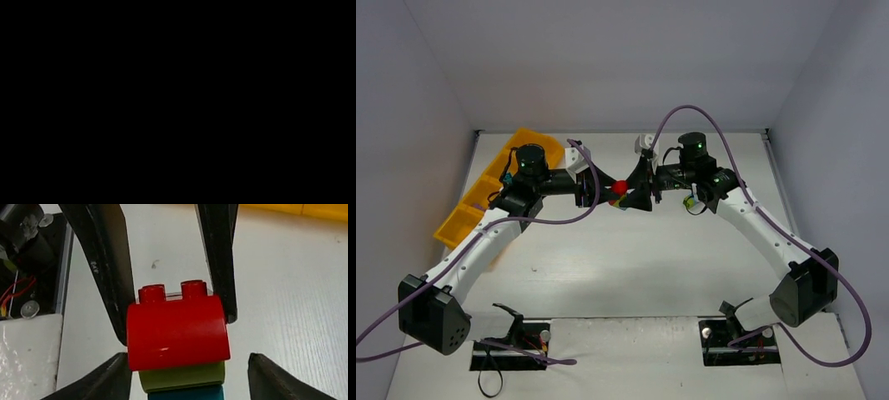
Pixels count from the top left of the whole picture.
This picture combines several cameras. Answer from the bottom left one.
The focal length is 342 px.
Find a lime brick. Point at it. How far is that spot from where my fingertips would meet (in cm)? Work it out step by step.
Where the fingertips would meet: at (188, 360), depth: about 14.9 cm
Lime brick: at (181, 377), depth: about 12.3 cm
Ahead = object depth - fingertip depth = 12.3 - 14.9 = -2.6 cm
Right of the fingertips: about -0.3 cm
Down from the fingertips: about 0.3 cm
Straight-line distance = sqrt(ahead^2 + right^2 + down^2) = sqrt((-2.6)^2 + (-0.3)^2 + 0.3^2) = 2.6 cm
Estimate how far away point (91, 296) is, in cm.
51.2
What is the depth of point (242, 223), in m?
0.531
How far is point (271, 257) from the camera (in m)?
0.494
